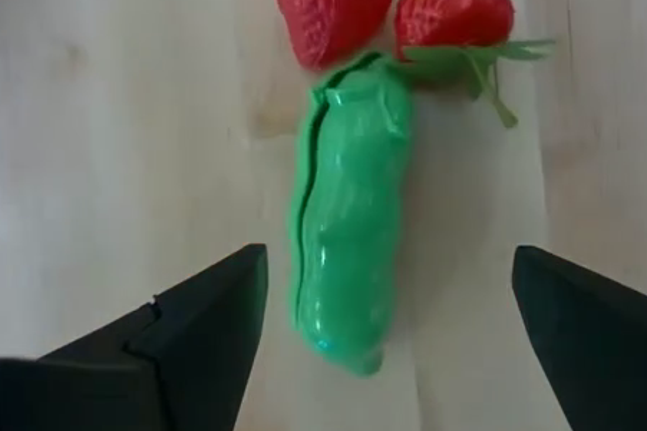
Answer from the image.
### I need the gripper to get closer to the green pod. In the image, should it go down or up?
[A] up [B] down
A

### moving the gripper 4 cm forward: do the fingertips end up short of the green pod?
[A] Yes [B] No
B

